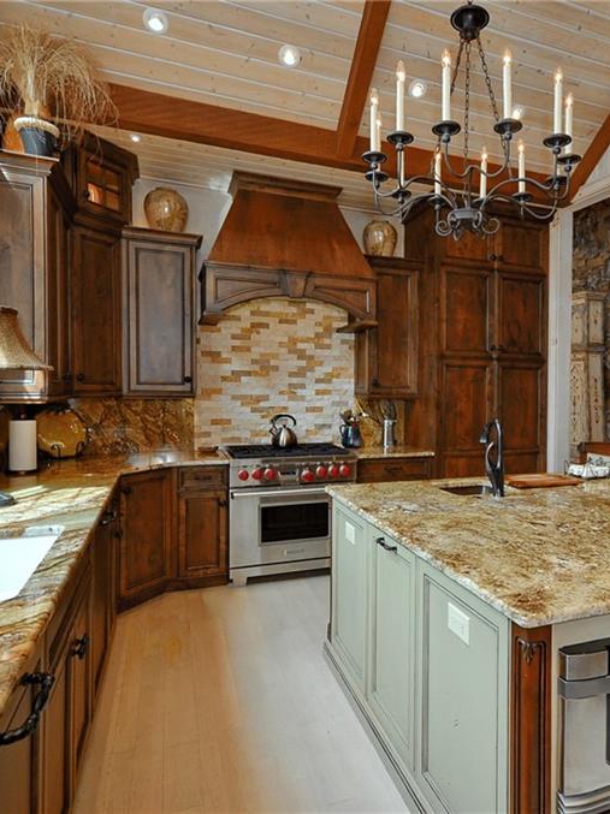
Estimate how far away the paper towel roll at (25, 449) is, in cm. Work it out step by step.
Opposite edges: (23, 419), (23, 473)
Actual size ≈ 30.8 cm
Size in the image = 473 - 419 = 54 px
Focal length ≈ 510 px
Distance = focal length · actual size / size in the image = 510 · 30.8 / 54 = 290.9 cm
